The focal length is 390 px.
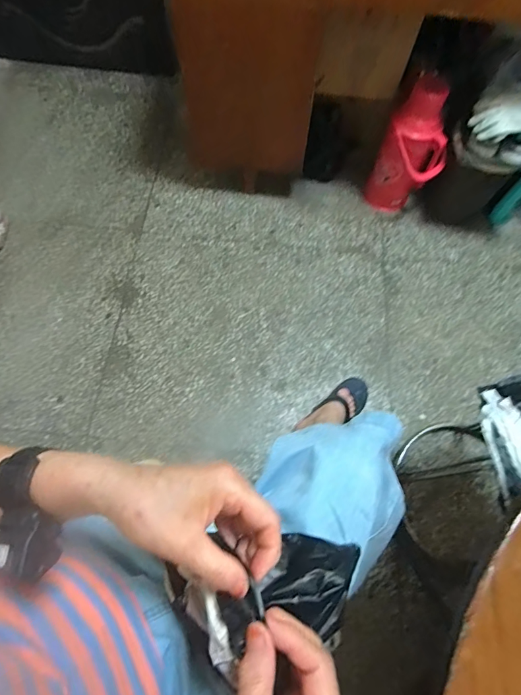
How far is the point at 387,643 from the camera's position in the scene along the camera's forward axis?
0.892 m

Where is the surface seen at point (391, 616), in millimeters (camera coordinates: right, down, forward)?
(310, 636, 915)

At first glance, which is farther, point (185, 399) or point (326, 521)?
point (185, 399)

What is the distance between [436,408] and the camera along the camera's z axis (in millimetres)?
1120

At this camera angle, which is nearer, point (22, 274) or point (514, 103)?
point (514, 103)

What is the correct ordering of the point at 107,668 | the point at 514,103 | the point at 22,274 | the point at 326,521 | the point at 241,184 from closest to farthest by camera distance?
1. the point at 107,668
2. the point at 326,521
3. the point at 514,103
4. the point at 22,274
5. the point at 241,184

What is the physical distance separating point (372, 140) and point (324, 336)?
0.710 meters

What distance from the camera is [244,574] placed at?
27.1cm

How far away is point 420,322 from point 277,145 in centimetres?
71.7

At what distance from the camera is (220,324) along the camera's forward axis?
120.3 centimetres

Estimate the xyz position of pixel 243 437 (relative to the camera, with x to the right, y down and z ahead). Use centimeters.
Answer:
(-4.9, 25.0, 107.5)

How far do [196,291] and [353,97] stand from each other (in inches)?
30.14

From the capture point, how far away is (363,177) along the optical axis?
1423 mm

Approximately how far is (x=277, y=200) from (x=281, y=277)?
31.0cm

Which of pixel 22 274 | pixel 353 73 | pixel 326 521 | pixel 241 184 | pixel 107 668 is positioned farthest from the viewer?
pixel 241 184

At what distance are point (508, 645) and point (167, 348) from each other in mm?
1028

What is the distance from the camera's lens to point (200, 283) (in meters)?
1.257

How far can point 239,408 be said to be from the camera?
1111 millimetres

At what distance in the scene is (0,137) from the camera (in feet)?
4.685

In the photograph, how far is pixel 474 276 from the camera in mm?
1283

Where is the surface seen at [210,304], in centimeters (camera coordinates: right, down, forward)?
(-15.8, -13.5, 123.1)

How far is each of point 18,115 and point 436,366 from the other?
68.30 inches

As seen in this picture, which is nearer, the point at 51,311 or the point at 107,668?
the point at 107,668
